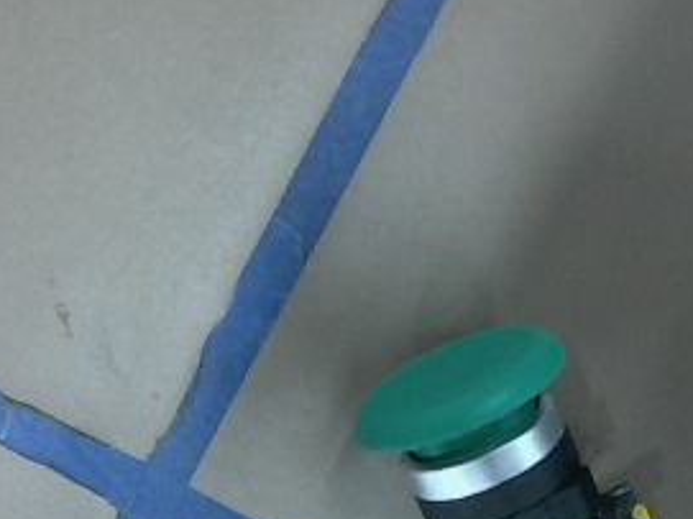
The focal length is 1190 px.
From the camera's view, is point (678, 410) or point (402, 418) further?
point (678, 410)

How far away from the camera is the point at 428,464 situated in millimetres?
200

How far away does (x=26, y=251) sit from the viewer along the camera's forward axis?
0.229 metres

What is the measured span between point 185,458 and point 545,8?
0.109 m

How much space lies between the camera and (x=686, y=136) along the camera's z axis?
0.703ft

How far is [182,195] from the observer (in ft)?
0.737

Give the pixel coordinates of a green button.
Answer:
[502,456]

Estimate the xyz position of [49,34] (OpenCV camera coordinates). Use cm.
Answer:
(-5.5, -4.2, 22.3)

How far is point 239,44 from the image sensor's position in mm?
220

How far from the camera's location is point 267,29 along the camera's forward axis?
0.719ft

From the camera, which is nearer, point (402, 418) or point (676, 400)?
point (402, 418)

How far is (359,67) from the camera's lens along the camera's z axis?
218 mm

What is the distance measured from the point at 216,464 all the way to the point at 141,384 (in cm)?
2.1

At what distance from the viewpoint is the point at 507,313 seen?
0.222 metres

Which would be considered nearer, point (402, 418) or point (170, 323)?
point (402, 418)

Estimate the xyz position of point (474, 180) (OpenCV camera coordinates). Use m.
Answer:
(0.024, -0.015, 0.219)

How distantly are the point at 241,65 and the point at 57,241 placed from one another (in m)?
0.048
